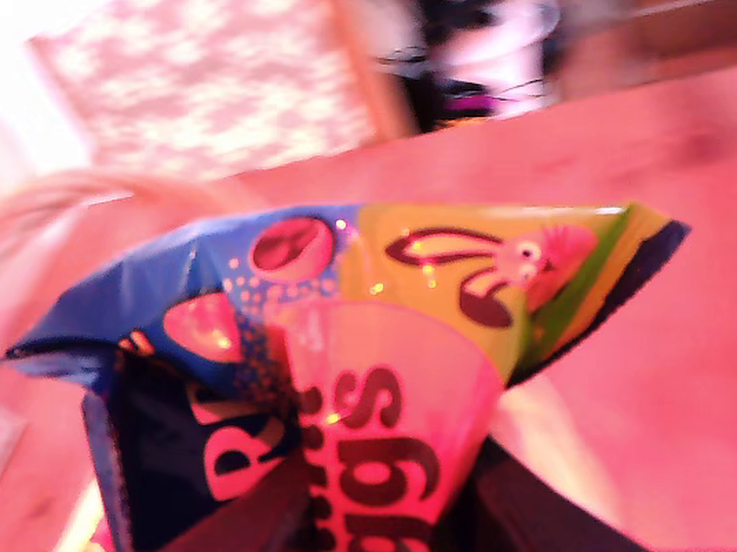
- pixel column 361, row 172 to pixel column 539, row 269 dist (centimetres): 48.2
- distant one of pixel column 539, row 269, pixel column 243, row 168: pixel column 243, row 168
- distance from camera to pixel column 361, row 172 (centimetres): 56.4
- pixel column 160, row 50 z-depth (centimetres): 56.7
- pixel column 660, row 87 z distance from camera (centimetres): 49.4
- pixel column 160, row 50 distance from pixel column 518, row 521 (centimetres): 57.4
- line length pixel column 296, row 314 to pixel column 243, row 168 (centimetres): 57.1
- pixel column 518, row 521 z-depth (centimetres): 8.4
